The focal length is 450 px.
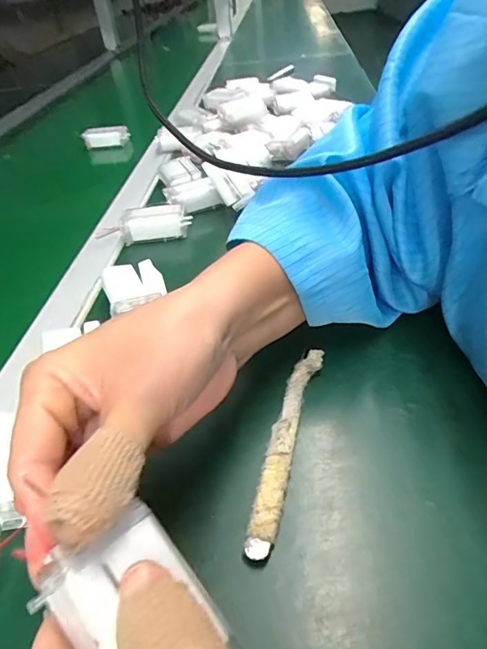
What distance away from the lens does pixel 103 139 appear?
2.187 ft

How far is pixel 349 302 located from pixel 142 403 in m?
0.14

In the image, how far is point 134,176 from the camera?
56.5cm

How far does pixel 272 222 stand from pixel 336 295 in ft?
0.21

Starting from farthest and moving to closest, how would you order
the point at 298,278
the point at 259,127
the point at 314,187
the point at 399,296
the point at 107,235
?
the point at 259,127
the point at 107,235
the point at 399,296
the point at 314,187
the point at 298,278

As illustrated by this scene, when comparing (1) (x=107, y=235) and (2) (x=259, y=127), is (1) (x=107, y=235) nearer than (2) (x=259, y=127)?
Yes

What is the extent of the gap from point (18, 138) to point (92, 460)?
2.522 feet

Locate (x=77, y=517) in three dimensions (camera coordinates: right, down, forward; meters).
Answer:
(-0.046, 0.054, 0.124)

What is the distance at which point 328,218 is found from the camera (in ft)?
0.85

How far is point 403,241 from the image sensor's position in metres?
0.26

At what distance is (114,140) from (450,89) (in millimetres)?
583

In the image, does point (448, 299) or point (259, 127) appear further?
point (259, 127)

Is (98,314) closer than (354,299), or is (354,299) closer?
(354,299)

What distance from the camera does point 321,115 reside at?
0.60 metres

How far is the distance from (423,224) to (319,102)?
481 mm

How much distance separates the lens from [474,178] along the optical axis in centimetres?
19.9

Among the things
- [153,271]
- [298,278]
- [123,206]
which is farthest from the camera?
[123,206]

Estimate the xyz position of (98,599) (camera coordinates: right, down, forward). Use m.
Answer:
(-0.041, 0.078, 0.127)

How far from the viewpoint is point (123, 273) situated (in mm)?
358

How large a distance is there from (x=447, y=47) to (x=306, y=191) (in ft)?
0.32

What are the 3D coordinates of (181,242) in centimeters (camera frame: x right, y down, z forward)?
(-5.8, -7.7, 41.5)

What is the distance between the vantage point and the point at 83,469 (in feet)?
0.45

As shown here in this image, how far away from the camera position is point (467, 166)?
19.9cm
